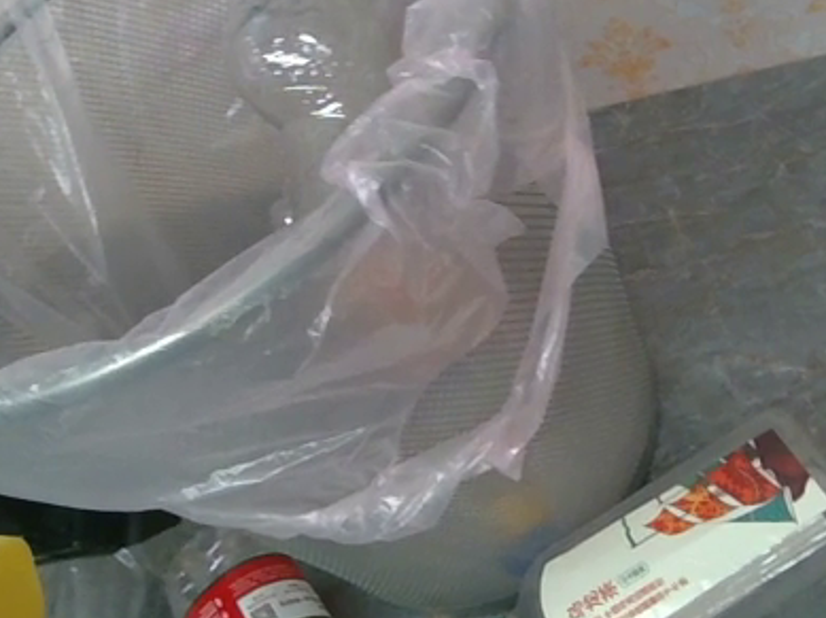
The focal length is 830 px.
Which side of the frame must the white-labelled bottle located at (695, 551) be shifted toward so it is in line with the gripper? Left
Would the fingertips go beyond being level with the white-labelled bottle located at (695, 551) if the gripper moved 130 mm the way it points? No
